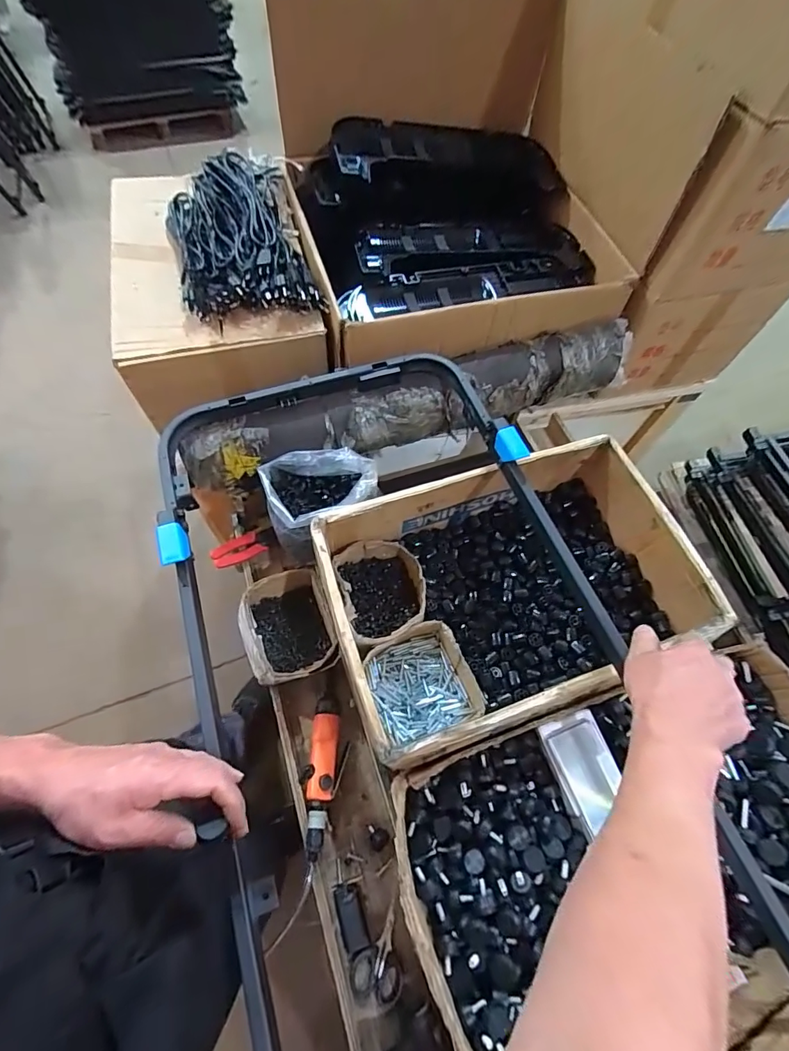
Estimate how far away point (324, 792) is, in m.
0.657
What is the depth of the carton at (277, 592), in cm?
74.7
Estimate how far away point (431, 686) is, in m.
0.648
